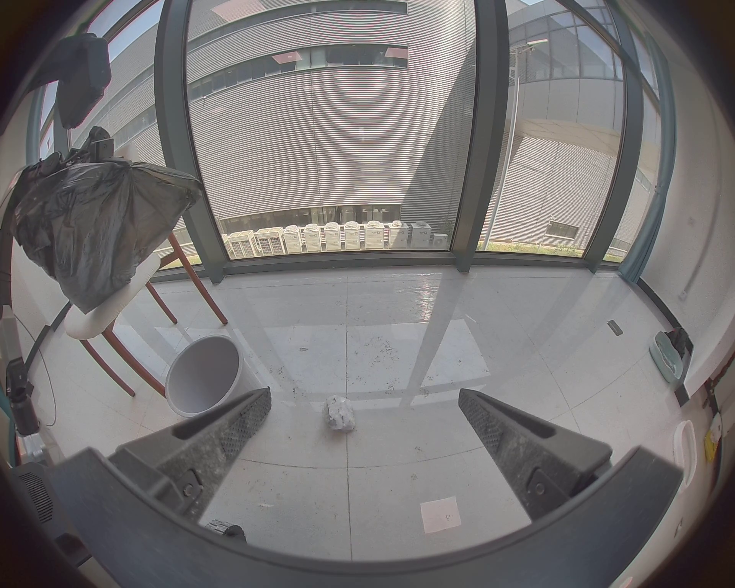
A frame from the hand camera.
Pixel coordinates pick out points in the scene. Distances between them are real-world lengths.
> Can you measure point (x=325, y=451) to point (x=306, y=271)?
881 millimetres
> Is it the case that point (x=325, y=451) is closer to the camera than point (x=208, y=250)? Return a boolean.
true
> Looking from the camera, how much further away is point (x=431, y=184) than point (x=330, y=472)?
527 millimetres
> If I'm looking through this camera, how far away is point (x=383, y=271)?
1101 millimetres
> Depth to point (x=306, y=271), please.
1096 millimetres
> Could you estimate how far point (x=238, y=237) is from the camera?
1048 millimetres
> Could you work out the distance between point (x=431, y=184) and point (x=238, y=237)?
1142 millimetres
